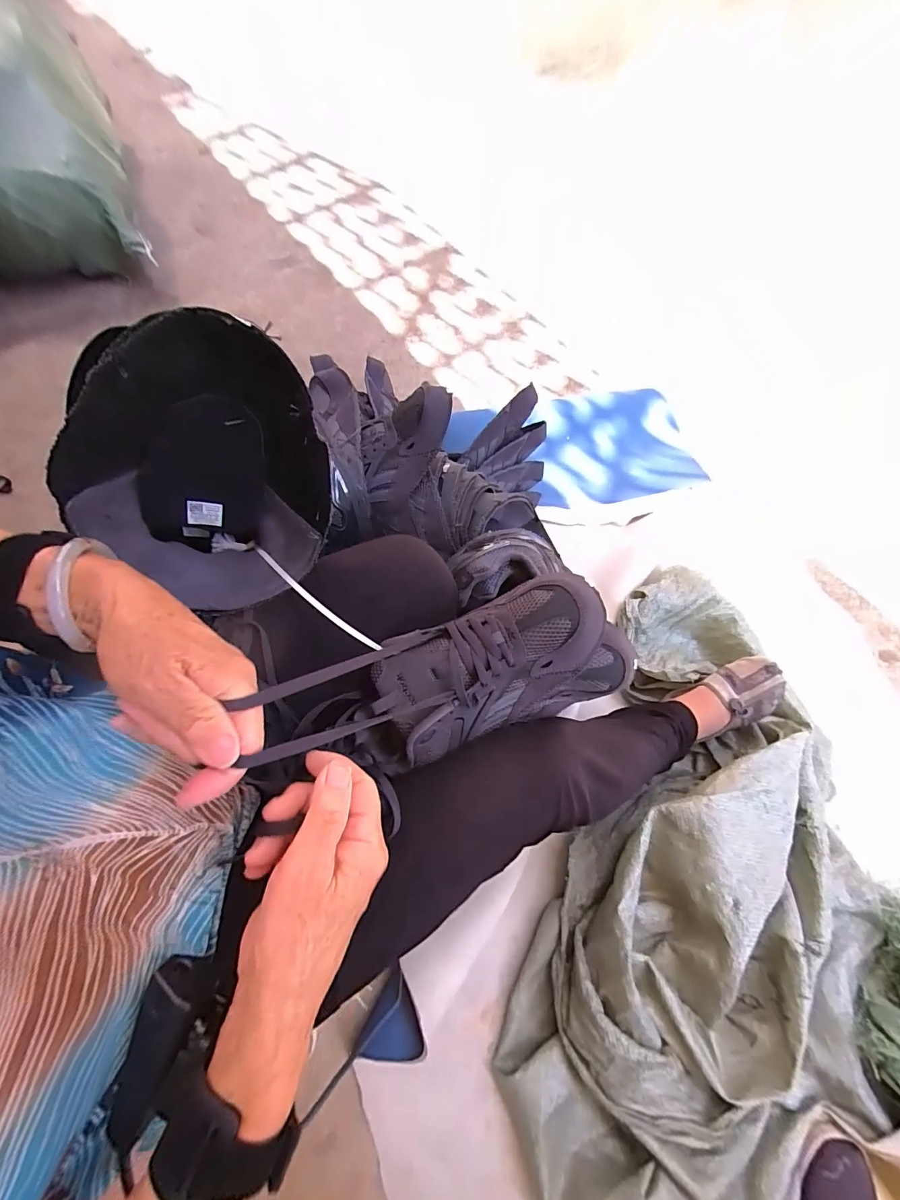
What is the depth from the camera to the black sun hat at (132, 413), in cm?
33.4
